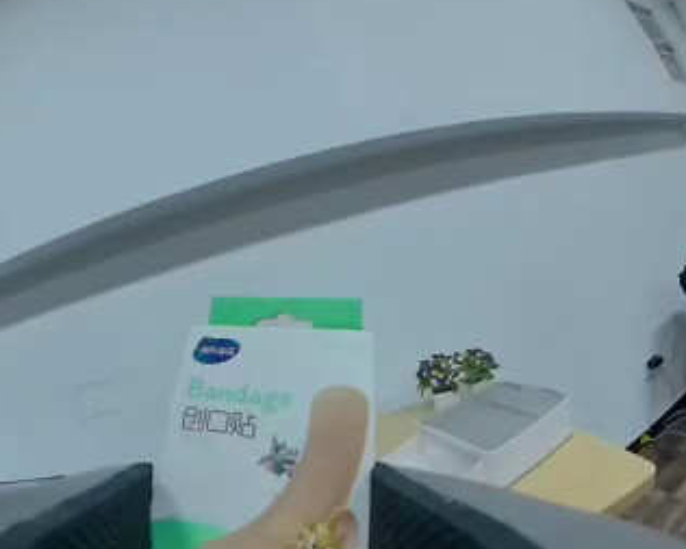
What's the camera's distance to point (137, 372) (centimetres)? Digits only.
79.7
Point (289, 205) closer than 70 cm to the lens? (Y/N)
N.
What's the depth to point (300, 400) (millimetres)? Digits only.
95
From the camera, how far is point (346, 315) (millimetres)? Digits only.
112
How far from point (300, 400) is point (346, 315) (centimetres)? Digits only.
3.3
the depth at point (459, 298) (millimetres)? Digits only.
1044
